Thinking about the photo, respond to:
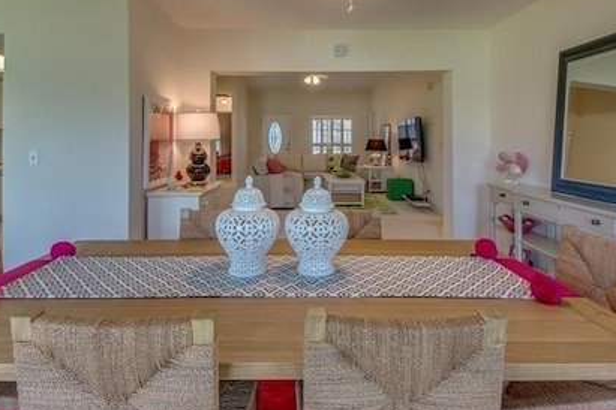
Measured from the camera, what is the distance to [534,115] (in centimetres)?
418

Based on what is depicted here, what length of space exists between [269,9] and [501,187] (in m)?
2.65

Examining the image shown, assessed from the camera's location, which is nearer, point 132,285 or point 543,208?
point 132,285

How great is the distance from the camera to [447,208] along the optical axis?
5.36 meters

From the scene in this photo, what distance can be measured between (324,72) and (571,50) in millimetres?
2457

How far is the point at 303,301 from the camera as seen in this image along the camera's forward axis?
1.39 metres

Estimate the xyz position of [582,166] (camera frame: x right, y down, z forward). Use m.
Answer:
(1.96, -0.28, 3.35)

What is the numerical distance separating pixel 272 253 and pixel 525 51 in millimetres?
3585

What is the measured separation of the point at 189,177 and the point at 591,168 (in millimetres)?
3477

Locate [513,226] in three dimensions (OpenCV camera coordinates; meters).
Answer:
(1.73, 0.18, 3.95)

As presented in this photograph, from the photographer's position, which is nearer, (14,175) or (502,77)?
(14,175)

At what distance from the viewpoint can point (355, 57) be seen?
5005 millimetres

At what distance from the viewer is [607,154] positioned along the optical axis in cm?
310

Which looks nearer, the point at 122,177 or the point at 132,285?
the point at 132,285

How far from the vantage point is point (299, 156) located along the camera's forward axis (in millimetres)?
10693

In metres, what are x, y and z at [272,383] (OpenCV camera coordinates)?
(-0.19, 0.91, 2.37)

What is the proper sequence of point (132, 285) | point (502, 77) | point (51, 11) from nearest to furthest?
point (132, 285) < point (51, 11) < point (502, 77)

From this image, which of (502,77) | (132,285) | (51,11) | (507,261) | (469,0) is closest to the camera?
(132,285)

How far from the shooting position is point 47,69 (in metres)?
3.32

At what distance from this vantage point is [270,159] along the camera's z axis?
341 inches

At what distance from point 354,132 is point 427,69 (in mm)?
7222

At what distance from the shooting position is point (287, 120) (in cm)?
1203

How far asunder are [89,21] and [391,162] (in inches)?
322
